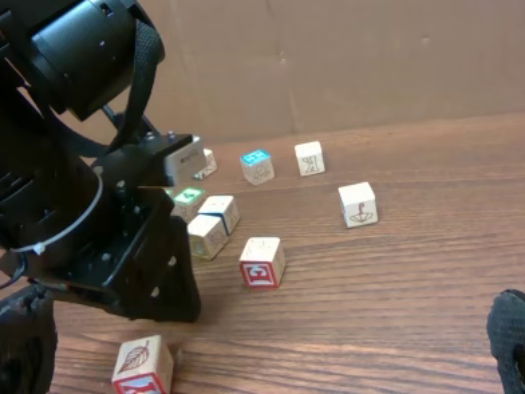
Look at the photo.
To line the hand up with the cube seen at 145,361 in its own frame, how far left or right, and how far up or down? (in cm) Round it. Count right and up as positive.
[-9, -18]
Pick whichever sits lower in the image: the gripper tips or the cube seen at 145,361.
the cube seen at 145,361
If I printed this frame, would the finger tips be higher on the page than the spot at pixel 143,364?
yes
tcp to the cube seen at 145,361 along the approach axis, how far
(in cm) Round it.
13
